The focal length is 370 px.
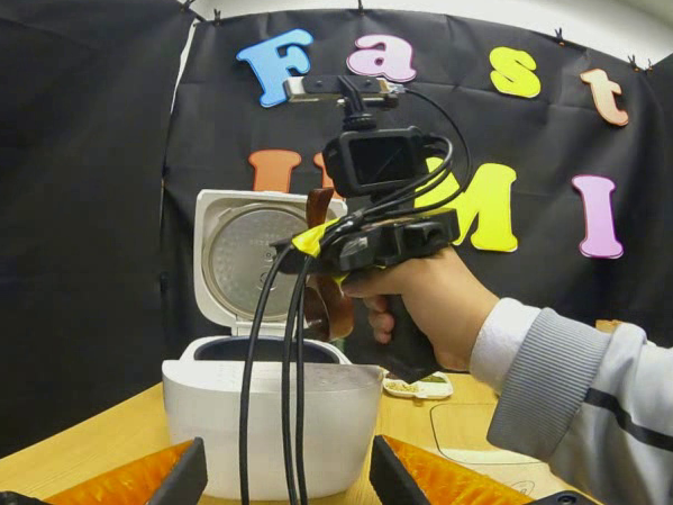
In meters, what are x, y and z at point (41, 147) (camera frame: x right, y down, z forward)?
(-0.688, -0.313, 0.605)

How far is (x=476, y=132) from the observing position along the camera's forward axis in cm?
95.9

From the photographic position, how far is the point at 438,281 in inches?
9.81

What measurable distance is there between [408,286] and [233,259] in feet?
1.131

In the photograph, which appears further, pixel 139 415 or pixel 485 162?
pixel 485 162

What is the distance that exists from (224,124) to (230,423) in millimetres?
998

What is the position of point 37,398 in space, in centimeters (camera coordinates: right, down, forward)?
(-71.4, 37.9, 56.4)

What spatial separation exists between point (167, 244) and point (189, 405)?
31.72 inches

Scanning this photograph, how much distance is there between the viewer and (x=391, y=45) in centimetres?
100.6

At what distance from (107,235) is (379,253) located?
0.831 meters

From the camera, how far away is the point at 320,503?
296mm

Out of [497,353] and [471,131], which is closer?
[497,353]

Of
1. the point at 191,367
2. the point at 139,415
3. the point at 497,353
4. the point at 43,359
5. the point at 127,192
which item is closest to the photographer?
the point at 497,353

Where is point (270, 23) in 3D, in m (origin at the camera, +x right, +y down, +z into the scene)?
(-0.214, -0.973, 1.052)

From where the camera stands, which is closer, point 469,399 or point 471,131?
point 469,399

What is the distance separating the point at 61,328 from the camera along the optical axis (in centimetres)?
66.1

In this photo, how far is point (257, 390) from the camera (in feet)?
0.899

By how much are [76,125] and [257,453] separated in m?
0.935

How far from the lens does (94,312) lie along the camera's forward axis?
753mm

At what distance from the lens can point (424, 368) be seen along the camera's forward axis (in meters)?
0.269

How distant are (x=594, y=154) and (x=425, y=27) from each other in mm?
739

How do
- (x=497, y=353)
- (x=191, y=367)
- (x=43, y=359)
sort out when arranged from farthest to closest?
1. (x=43, y=359)
2. (x=191, y=367)
3. (x=497, y=353)

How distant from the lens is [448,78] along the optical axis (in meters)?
0.985
